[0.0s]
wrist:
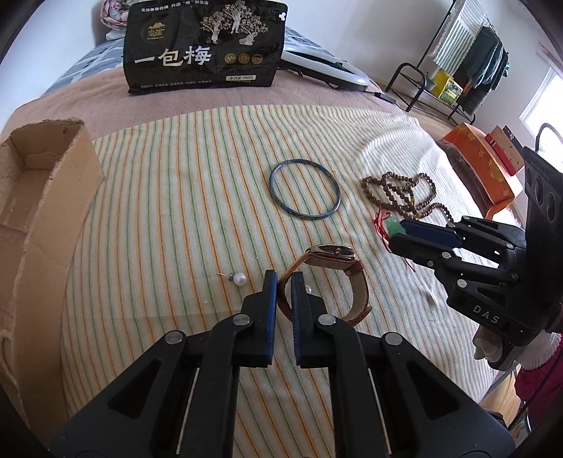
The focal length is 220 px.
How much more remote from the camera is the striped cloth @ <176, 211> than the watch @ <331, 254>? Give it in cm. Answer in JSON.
{"value_cm": 2}
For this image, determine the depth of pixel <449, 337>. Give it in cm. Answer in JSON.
{"value_cm": 15}
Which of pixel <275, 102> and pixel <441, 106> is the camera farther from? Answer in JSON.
{"value": "pixel <441, 106>"}
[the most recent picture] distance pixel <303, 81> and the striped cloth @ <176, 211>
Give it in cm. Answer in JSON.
{"value_cm": 34}
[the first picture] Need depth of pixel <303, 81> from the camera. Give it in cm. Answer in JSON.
{"value_cm": 35}
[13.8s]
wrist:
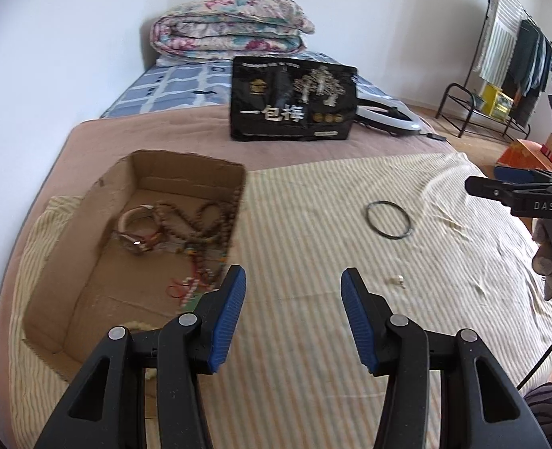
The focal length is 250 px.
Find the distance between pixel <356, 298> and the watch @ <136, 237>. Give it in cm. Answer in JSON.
{"value_cm": 23}
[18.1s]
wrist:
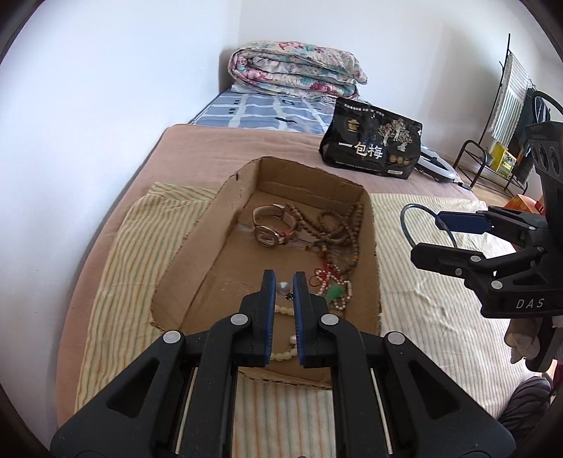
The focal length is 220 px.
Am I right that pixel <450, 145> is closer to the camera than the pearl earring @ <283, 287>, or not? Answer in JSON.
{"value": false}
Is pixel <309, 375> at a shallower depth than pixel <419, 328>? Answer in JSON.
{"value": true}
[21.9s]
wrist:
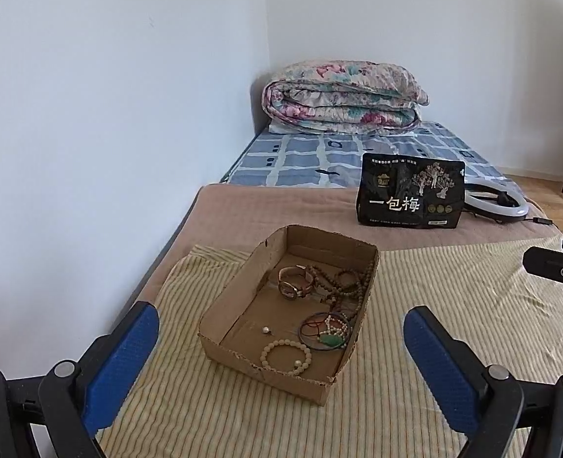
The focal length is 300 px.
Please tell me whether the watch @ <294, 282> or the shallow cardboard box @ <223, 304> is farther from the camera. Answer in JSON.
{"value": "watch"}
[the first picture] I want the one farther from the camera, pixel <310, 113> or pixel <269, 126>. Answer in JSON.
{"value": "pixel <310, 113>"}
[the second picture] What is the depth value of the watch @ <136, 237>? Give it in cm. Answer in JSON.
{"value_cm": 23}
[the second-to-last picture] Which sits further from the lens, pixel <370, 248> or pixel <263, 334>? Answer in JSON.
{"value": "pixel <370, 248>"}
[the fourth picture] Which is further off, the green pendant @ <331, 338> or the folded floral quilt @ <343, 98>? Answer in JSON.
{"value": "folded floral quilt"}
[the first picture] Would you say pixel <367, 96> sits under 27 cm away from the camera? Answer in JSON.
{"value": false}
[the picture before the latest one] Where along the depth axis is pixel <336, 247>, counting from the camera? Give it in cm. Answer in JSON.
{"value_cm": 27}
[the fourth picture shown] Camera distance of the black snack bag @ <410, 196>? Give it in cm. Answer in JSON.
{"value_cm": 59}
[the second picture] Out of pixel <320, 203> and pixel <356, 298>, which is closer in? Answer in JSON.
{"value": "pixel <356, 298>"}
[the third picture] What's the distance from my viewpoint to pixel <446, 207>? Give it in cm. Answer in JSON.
{"value_cm": 41}
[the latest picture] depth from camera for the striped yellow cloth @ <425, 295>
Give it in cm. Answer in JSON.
{"value_cm": 44}
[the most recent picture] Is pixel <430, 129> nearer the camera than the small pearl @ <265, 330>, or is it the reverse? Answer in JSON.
{"value": "small pearl @ <265, 330>"}
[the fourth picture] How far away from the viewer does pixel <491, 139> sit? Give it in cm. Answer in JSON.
{"value_cm": 160}
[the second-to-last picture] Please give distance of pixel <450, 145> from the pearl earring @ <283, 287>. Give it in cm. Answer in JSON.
{"value_cm": 244}
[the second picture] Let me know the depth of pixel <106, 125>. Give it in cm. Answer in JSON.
{"value_cm": 43}
